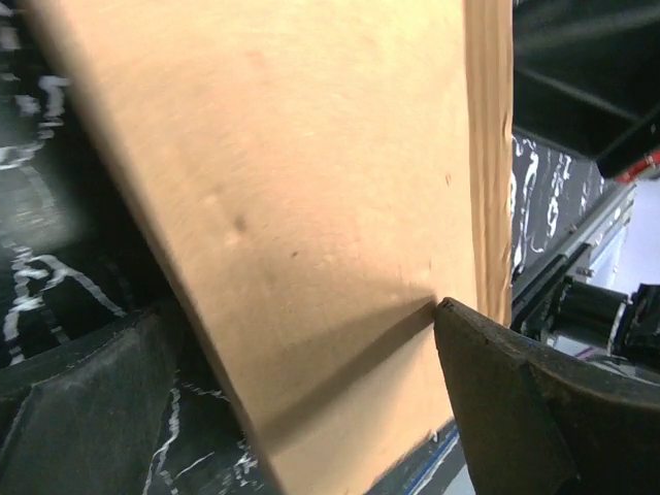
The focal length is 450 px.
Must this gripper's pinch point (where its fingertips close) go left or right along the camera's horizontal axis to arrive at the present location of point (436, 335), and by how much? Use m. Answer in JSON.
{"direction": "right", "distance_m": 0.043}

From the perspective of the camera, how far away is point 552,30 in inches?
5.64

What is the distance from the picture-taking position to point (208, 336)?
0.10 meters

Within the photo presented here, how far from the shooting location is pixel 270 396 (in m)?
0.12

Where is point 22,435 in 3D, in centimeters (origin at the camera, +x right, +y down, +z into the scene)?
(-4.7, 2.9, 6.5)

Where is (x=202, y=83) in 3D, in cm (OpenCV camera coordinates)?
(-2.5, -3.2, 8.7)

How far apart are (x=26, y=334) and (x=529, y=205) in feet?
1.19

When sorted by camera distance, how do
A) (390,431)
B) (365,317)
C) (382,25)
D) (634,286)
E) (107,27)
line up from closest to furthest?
(107,27) < (382,25) < (365,317) < (390,431) < (634,286)

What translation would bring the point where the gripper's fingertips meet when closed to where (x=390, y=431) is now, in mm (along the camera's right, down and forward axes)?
(30, 47, 12)

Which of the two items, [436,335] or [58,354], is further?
[436,335]

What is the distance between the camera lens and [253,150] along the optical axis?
0.10 m

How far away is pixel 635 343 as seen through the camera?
41.1 cm

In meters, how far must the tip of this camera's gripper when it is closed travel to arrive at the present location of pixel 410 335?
0.04

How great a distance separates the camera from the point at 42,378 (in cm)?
7.6

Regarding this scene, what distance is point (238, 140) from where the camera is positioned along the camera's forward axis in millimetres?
95

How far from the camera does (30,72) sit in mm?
104

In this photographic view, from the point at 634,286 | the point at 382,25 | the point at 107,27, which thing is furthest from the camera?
the point at 634,286

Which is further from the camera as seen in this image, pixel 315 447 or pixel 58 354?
pixel 315 447

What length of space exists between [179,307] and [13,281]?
0.05 meters

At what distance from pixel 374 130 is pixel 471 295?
0.259ft

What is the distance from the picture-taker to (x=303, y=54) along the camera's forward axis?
0.10 metres

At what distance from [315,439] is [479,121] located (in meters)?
0.11

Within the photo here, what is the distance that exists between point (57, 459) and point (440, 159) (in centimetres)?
12.0

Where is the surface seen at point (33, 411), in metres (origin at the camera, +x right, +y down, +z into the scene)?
(-0.047, 0.026, 0.068)

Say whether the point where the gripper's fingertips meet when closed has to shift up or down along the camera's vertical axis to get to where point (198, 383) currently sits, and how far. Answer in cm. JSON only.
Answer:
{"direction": "down", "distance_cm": 3.2}

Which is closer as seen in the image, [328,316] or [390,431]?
[328,316]

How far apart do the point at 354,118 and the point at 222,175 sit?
0.126ft
